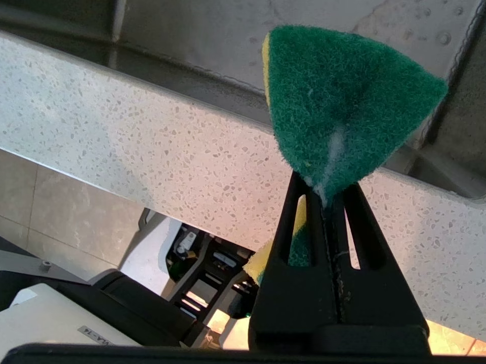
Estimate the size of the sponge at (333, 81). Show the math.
Physical size ≈ 4.9 cm
Endpoints: (289, 25), (391, 154)
Size in pixels = √((391 − 289)² + (154 − 25)²) = 164 px
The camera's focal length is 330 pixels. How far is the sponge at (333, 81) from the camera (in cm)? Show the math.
Distance = focal length × physical size / size in pixels = 330 × 4.9 / 164 = 9.9 cm
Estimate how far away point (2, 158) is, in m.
1.38
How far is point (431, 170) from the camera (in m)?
0.32
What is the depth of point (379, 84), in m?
0.10
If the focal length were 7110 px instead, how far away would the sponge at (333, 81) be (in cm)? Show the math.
Distance = focal length × physical size / size in pixels = 7110 × 4.9 / 164 = 212.4 cm
